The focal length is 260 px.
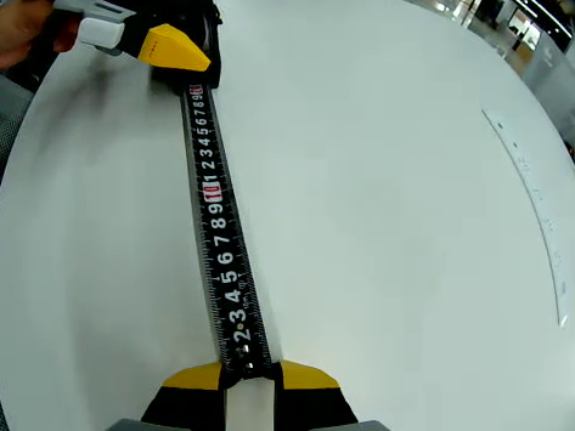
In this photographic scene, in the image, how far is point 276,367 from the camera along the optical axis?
96 mm

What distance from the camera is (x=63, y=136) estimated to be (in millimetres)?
159

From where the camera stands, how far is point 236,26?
0.784ft

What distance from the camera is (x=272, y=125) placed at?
0.595 feet

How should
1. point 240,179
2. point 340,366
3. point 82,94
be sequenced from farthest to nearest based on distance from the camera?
point 82,94, point 240,179, point 340,366

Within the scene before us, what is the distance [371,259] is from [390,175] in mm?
67

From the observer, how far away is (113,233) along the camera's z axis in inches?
5.34

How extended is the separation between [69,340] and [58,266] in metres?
0.052

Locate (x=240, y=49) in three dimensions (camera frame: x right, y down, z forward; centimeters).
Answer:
(-4.1, -17.0, 21.9)

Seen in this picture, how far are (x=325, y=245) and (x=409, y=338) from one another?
8.2cm

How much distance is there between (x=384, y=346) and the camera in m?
0.134

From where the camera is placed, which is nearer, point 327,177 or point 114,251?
point 114,251

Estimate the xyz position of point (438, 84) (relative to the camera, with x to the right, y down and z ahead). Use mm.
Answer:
(193, -164, 251)

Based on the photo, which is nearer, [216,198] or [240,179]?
[216,198]

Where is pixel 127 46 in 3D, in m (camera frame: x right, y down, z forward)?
(-0.106, -0.124, 0.126)

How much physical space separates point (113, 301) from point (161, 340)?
0.038 meters

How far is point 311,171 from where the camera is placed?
170mm

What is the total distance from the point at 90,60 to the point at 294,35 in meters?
0.251

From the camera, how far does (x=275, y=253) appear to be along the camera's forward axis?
146 millimetres

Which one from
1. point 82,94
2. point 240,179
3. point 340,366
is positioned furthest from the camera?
point 82,94

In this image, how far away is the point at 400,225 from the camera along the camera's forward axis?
6.51 inches

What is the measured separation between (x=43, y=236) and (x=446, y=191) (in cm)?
31.8

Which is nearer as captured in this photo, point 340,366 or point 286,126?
point 340,366
